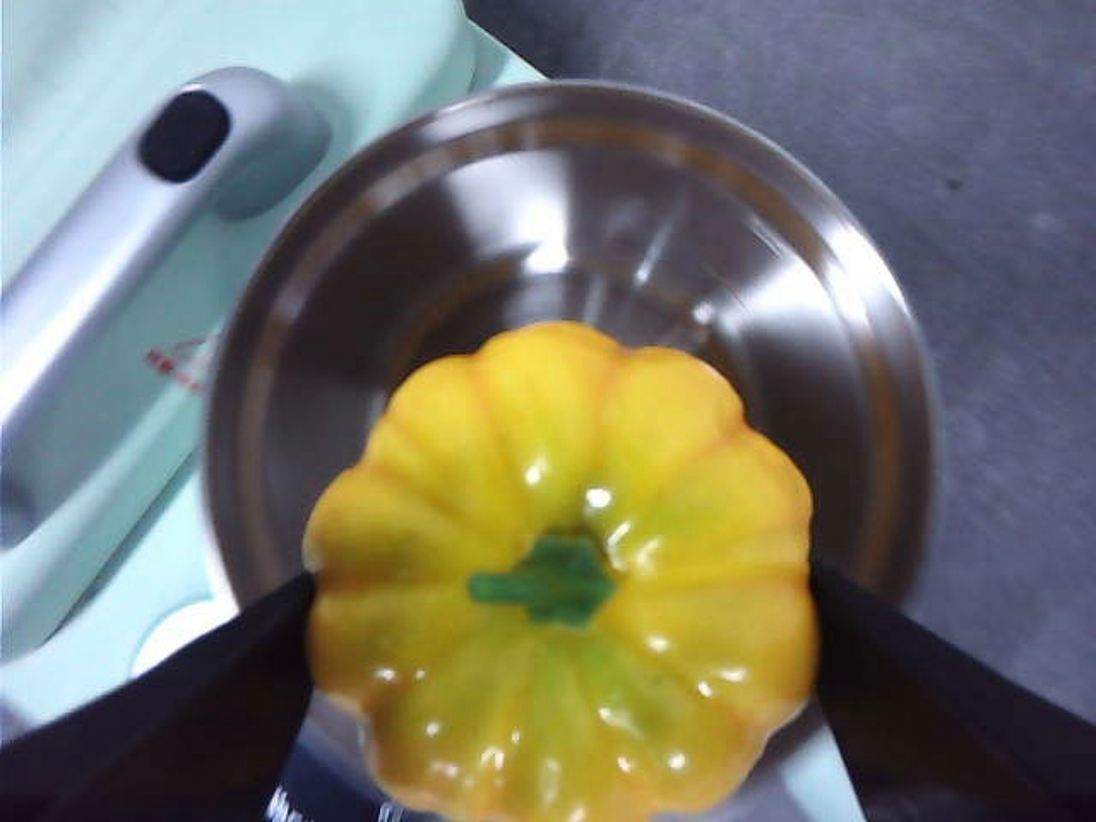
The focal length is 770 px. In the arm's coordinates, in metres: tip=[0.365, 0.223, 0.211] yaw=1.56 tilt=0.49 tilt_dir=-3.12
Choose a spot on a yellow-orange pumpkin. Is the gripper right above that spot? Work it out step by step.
Yellow-orange pumpkin: pixel (564, 567)
Spot straight below the gripper: (567, 593)
Gap right in the picture ≈ 0.000 m
Gap up in the picture ≈ 0.006 m
Picture right, in the arm's axes = (cos(yaw), sin(yaw)) = (cos(1.56), sin(1.56)) = (0.011, 1.000)
Picture up, in the arm's axes = (-sin(yaw), cos(yaw)) = (-1.000, 0.011)
Move = gap right × picture right + gap up × picture up = 0.000 × (0.011, 1.000) + 0.006 × (-1.000, 0.011) = (-0.006, 0.000) m
Goal = tip + move = (0.365, 0.223) + (-0.006, 0.000) = (0.359, 0.223) m
Distance to move = √((-0.006)² + 0.000²) = 0.006 m
Lined up (within 0.02 m)? 0.006 < 0.02, so yes
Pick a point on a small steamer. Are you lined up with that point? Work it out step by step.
Small steamer: pixel (565, 309)
Spot straight below the gripper: (567, 593)
Gap right in the picture ≈ -0.001 m
Gap up in the picture ≈ 0.065 m
Picture right, in the arm's axes = (cos(yaw), sin(yaw)) = (cos(1.56), sin(1.56)) = (0.011, 1.000)
Picture up, in the arm's axes = (-sin(yaw), cos(yaw)) = (-1.000, 0.011)
Move = gap right × picture right + gap up × picture up = -0.001 × (0.011, 1.000) + 0.065 × (-1.000, 0.011) = (-0.065, 0.000) m
Goal = tip + move = (0.365, 0.223) + (-0.065, 0.000) = (0.300, 0.223) m
Distance to move = √((-0.065)² + 0.000²) = 0.065 m
Lined up (within 0.02 m)? 0.065 ≥ 0.02, so no
